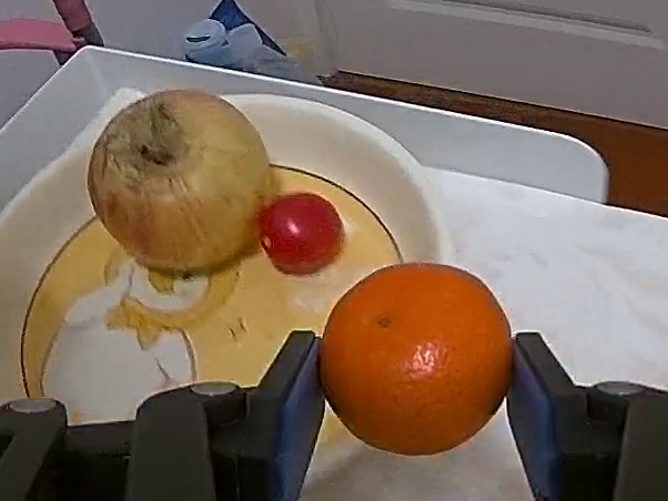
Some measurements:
How wide must the gripper open to fit around the orange at (413, 353)?
A. 6.1 centimetres
B. 3.1 centimetres
B

